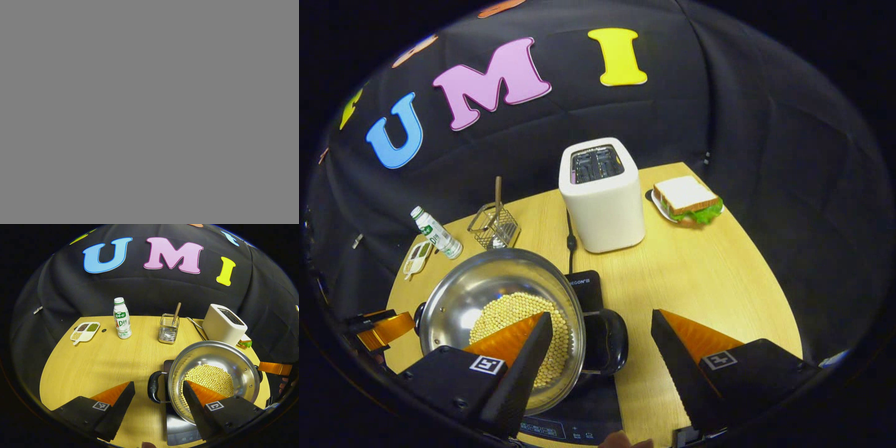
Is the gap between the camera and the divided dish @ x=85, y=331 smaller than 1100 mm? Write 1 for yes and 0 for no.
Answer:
1
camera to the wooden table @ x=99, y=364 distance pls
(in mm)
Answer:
about 337 mm
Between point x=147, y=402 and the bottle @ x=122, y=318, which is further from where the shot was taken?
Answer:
the bottle @ x=122, y=318
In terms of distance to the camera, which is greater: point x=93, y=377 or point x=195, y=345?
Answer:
point x=93, y=377
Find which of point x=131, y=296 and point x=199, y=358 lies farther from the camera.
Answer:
point x=131, y=296
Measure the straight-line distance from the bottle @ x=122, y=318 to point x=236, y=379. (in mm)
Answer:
about 476 mm
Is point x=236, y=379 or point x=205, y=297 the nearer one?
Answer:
point x=236, y=379
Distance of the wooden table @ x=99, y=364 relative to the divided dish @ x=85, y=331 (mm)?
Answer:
about 253 mm
